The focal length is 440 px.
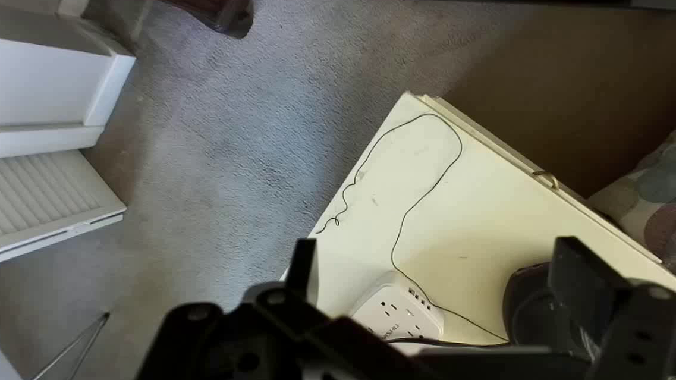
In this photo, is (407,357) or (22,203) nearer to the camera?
(407,357)

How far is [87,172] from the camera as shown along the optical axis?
4.781 feet

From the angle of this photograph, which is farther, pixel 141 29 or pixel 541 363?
pixel 141 29

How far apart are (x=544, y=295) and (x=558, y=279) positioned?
1.195ft

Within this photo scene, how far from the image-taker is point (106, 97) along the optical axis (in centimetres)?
137.4

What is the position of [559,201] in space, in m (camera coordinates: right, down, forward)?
(0.254, 0.013, 0.490)

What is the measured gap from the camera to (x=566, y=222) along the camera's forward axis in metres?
0.493

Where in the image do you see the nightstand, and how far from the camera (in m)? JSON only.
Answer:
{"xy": [489, 220], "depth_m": 0.517}

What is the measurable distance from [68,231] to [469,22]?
123.7 cm

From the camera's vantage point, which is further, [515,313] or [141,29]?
[141,29]

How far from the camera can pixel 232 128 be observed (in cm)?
132.0

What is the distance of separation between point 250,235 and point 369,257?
860mm

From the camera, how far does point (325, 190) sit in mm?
1269

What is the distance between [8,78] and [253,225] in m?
0.702

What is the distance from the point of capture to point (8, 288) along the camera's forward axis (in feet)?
5.584

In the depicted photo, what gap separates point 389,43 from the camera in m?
1.151

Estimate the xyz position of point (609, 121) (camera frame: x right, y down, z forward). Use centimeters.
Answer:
(65.8, -16.6, 103.5)

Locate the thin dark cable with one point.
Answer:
(461, 145)

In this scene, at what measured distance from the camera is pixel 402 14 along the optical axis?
113.0 cm

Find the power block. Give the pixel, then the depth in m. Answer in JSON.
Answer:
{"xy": [402, 315], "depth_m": 0.524}
